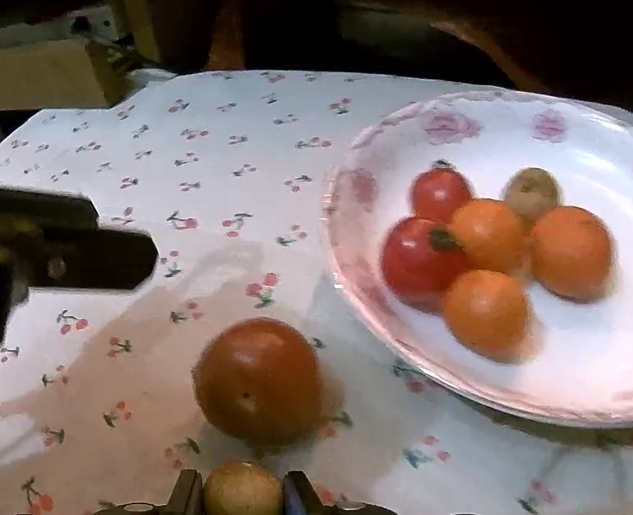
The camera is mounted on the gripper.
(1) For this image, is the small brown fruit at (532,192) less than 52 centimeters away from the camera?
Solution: Yes.
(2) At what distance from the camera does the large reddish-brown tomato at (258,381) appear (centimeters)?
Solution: ~16.1 centimeters.
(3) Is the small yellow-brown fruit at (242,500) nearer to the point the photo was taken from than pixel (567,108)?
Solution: Yes.
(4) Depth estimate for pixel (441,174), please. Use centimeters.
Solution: ~22.1 centimeters.
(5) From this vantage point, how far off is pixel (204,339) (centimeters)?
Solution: ~21.7 centimeters.
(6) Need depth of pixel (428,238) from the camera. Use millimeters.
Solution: ~182 millimeters.
